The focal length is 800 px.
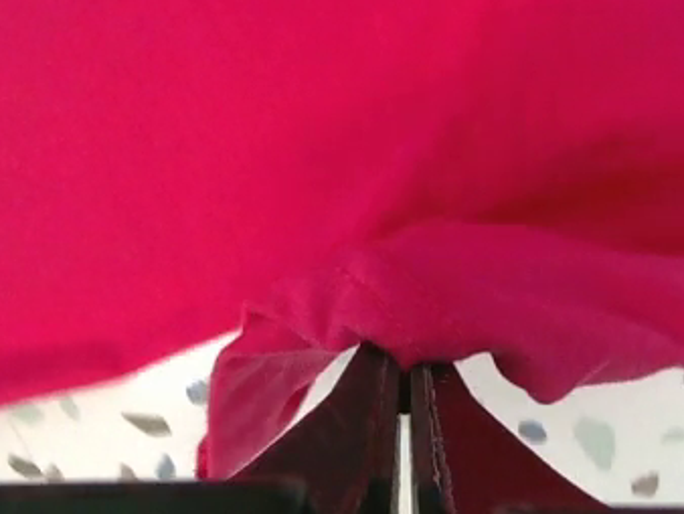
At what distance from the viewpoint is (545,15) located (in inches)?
8.64

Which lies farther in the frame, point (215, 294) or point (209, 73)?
point (215, 294)

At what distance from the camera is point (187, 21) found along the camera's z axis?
24.8 cm

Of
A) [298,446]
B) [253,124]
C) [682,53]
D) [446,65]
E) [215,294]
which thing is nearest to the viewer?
[298,446]

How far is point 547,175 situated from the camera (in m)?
0.231

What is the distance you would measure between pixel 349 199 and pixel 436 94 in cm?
4.3

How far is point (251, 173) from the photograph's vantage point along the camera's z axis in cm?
26.0

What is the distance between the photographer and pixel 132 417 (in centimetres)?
30.5

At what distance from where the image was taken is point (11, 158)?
10.96 inches

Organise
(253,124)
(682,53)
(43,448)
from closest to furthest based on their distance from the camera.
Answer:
(682,53), (253,124), (43,448)

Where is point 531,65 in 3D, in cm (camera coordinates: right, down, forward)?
(5.4, -5.5, 22.5)

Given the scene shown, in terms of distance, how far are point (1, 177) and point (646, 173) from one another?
0.212m

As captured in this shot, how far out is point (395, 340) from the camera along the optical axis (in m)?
0.135

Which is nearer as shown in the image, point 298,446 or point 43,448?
point 298,446

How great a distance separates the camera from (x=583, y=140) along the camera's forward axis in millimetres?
225

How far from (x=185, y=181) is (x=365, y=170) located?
6.1 cm

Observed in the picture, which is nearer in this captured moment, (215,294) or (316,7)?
(316,7)

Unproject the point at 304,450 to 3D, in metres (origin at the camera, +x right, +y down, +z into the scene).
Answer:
(-0.004, 0.022, 0.090)

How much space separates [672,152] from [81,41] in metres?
0.184

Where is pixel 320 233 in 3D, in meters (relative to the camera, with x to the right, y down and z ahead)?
(-0.006, -0.008, 0.259)

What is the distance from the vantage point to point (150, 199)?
0.271 meters

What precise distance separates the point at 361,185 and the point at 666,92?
9.5cm

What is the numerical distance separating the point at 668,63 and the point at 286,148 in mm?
117
